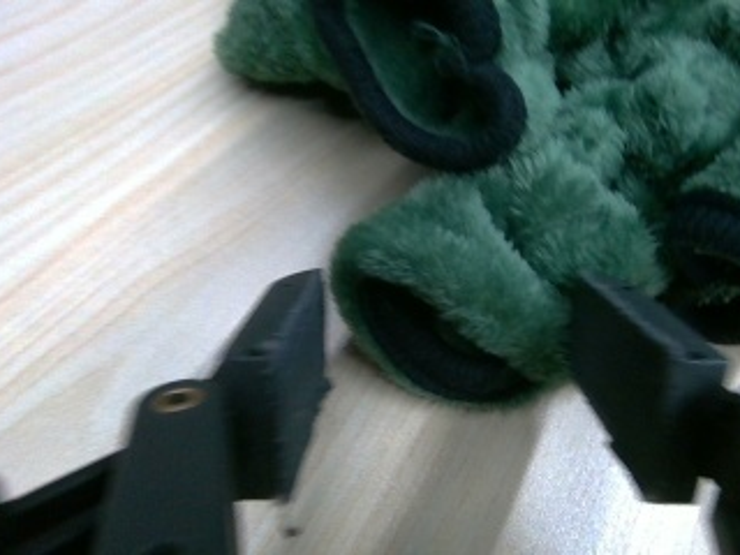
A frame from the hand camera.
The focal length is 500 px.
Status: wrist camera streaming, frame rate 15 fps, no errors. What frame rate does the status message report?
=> 15 fps
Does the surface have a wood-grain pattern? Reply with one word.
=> Yes
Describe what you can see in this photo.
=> A fuzzy green fabric item with dark trimmed openings lies on a pale surface with a wood-grain pattern. Two black gripper jaws reach in from the lower part of the view, one on each side of a part of the fabric.
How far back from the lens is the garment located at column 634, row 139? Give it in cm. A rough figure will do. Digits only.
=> 10
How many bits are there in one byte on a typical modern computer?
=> Eight bits
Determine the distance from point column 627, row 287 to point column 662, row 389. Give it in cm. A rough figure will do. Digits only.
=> 2
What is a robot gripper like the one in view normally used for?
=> It is used to grasp and move objects.
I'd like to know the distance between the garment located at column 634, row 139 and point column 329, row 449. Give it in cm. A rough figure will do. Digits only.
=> 9
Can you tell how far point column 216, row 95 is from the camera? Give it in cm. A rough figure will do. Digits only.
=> 16
